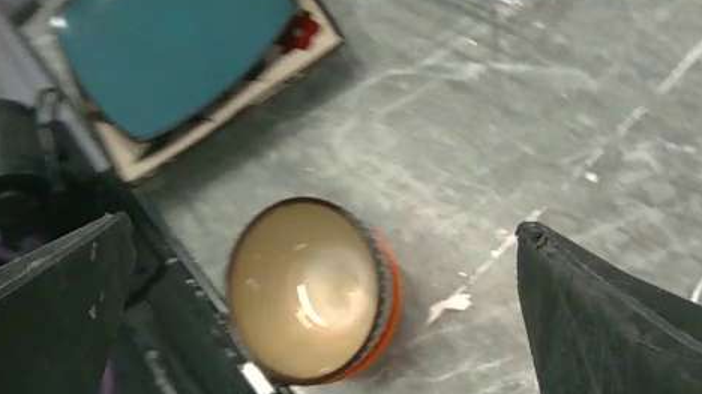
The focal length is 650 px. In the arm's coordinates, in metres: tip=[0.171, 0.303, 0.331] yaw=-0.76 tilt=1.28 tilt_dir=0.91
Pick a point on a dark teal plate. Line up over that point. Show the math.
Dark teal plate: at (171, 23)
Going straight down, the gripper lands at: (492, 357)
Gap right in the image ≈ -0.232 m
Gap up in the image ≈ 0.267 m
Image right, in the arm's axes = (cos(yaw), sin(yaw)) = (cos(-0.76), sin(-0.76)) = (0.725, -0.689)
Image up, in the arm's axes = (-sin(yaw), cos(yaw)) = (0.689, 0.725)
Move = gap right × image right + gap up × image up = -0.232 × (0.725, -0.689) + 0.267 × (0.689, 0.725) = (0.016, 0.353) m
Target = tip + move = (0.171, 0.303) + (0.016, 0.353) = (0.187, 0.656) m
Length of the move = √(0.016² + 0.353²) = 0.353 m
Lined up before moving (within 0.02 m)? 0.353 ≥ 0.02, so no
